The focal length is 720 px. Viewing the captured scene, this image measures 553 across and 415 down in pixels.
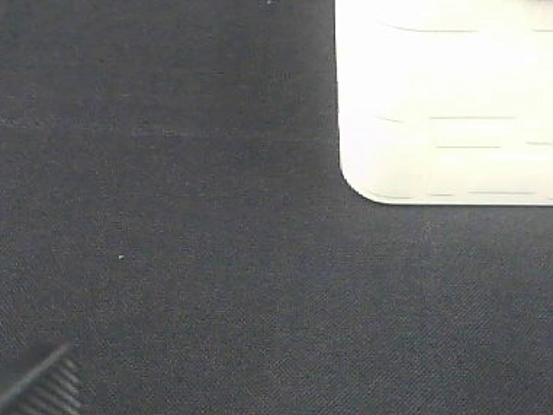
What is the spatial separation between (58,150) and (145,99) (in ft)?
0.224

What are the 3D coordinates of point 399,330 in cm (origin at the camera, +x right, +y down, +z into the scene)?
(6.7, 6.7, 39.1)

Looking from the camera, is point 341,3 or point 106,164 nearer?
point 341,3

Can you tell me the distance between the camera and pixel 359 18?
32.8 centimetres

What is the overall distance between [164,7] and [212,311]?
0.897 feet

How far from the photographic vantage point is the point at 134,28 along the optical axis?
0.554 m

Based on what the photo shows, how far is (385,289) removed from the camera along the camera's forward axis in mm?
408

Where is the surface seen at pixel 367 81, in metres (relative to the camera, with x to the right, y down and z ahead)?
(0.045, -0.062, 0.356)

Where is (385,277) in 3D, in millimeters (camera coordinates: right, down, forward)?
(62, 40, 413)

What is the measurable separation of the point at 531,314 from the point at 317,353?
0.400 ft

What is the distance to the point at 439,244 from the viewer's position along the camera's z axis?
42.7 cm

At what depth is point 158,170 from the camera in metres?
0.466

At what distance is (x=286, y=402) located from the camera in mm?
368

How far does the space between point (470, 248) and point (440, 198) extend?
1.39 inches

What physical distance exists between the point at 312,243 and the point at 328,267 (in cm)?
2.0

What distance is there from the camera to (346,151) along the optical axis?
42.9 cm

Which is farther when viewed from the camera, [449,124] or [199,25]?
[199,25]

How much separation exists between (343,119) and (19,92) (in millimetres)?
239

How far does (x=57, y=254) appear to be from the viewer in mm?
427

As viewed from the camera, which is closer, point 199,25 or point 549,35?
point 549,35

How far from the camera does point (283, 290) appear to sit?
1.342 feet
